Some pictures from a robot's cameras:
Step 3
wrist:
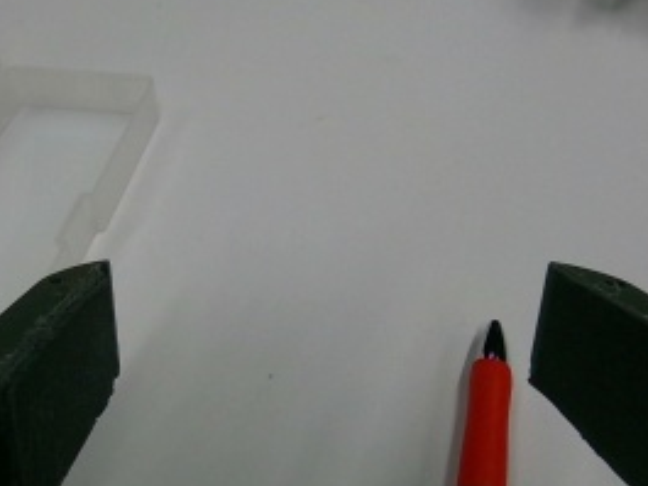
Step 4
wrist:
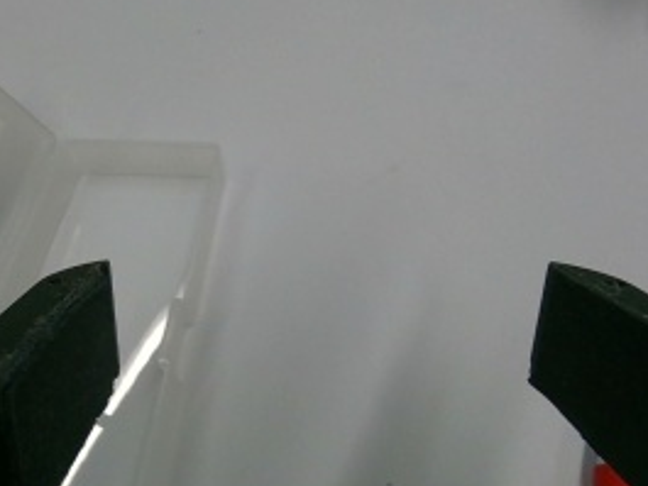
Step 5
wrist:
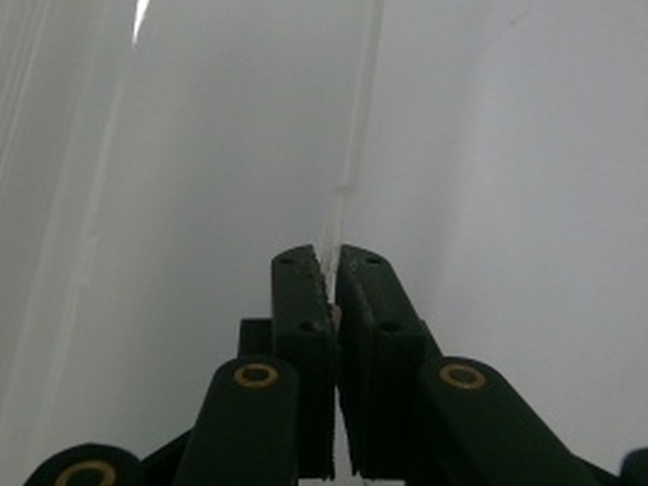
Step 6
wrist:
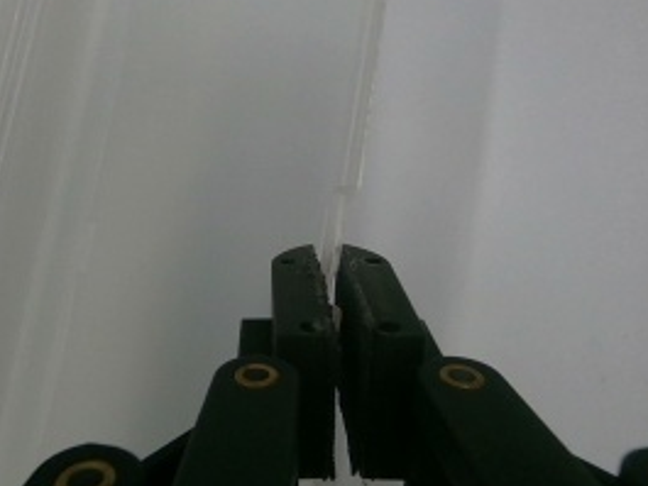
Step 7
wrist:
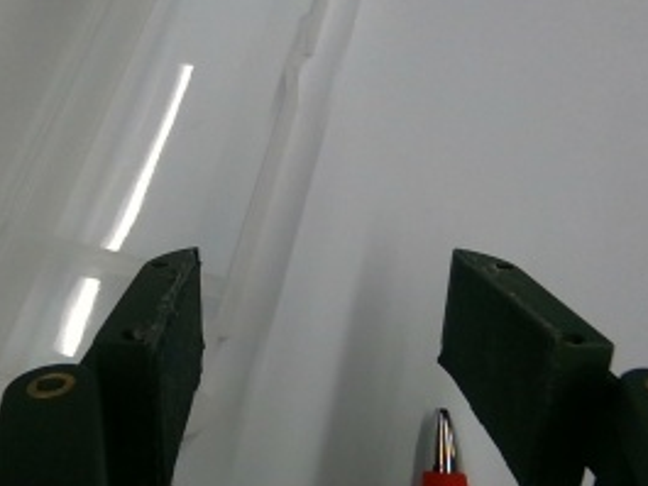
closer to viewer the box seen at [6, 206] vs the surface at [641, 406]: the surface at [641, 406]
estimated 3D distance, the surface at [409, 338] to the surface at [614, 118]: 4 in
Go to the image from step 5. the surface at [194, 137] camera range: 6 in
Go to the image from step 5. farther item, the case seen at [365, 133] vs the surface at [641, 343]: the case seen at [365, 133]
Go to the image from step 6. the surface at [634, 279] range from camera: 5 in
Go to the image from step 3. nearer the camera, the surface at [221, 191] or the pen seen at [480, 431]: the pen seen at [480, 431]
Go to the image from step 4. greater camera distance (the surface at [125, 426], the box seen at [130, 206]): the box seen at [130, 206]
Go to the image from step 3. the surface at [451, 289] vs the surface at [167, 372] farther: the surface at [451, 289]
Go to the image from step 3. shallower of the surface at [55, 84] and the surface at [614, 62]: the surface at [55, 84]
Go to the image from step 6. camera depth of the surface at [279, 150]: 6 in
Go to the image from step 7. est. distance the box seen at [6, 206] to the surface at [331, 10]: 6 in
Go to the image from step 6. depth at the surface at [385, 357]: 3 in
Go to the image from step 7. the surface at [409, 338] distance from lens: 6 in
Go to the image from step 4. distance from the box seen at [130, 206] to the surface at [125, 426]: 4 in
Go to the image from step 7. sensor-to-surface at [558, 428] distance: 3 in
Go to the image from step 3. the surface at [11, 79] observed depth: 10 in
